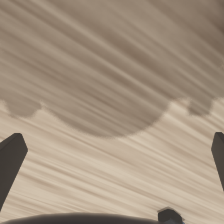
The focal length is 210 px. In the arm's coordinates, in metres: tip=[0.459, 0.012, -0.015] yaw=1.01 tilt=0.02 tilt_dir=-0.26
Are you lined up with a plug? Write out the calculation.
Plug: pixel (169, 217)
Going straight down, the gripper lands at: (122, 106)
Gap right in the picture ≈ 0.034 m
Gap up in the picture ≈ -0.104 m
Picture right, in the arm's axes = (cos(yaw), sin(yaw)) = (cos(1.01), sin(1.01)) = (0.532, 0.847)
Picture up, in the arm's axes = (-sin(yaw), cos(yaw)) = (-0.847, 0.532)
Move = gap right * picture right + gap up * picture up = 0.034 * (0.532, 0.847) + (-0.104) * (-0.847, 0.532) = (0.106, -0.027) m
New position = tip + move = (0.459, 0.012) + (0.106, -0.027) = (0.565, -0.015) m
Length of the move = sqrt(0.106^2 + (-0.027)^2) = 0.109 m
Lined up (within 0.02 m)? 0.109 >= 0.02, so no
